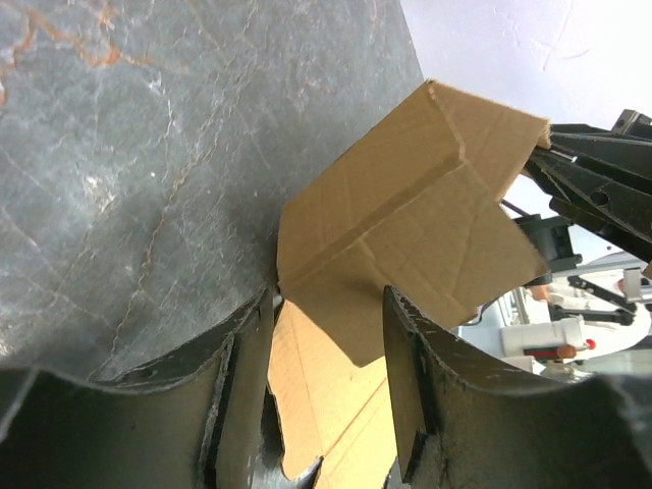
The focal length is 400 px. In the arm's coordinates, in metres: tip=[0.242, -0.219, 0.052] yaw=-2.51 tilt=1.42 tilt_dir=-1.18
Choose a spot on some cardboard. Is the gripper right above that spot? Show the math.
Cardboard: at (403, 213)
Going straight down, the gripper lands at: (225, 315)
Error right in the picture ≈ -0.001 m
Error up in the picture ≈ 0.026 m
Picture right, in the arm's axes = (cos(yaw), sin(yaw)) = (cos(-2.51), sin(-2.51)) = (-0.807, -0.590)
Picture up, in the arm's axes = (-sin(yaw), cos(yaw)) = (0.590, -0.807)
Move = error right * picture right + error up * picture up = -0.001 * (-0.807, -0.590) + 0.026 * (0.590, -0.807) = (0.016, -0.020) m
New position = tip + move = (0.242, -0.219) + (0.016, -0.020) = (0.258, -0.239) m
Distance to move = sqrt(0.016^2 + (-0.020)^2) = 0.026 m
Lined up (within 0.02 m)? 0.026 >= 0.02, so no
